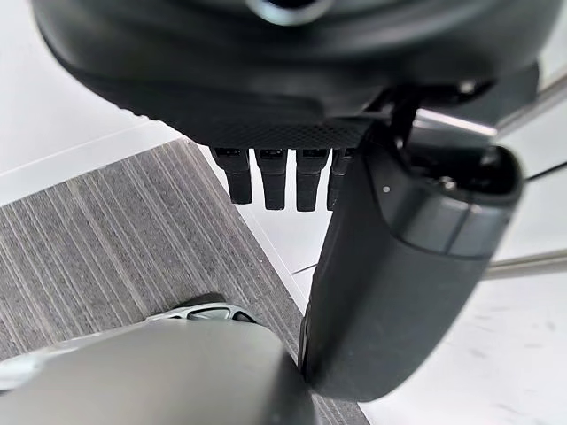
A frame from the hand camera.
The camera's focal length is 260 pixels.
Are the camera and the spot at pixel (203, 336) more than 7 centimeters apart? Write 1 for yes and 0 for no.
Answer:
1
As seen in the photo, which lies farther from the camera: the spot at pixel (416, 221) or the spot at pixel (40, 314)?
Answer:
The spot at pixel (40, 314).
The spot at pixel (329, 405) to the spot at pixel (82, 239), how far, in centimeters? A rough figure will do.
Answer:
Around 64 centimeters.
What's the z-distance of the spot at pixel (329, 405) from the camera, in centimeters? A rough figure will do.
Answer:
Around 59 centimeters.
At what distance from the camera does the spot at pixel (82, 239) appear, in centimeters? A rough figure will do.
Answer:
Around 54 centimeters.
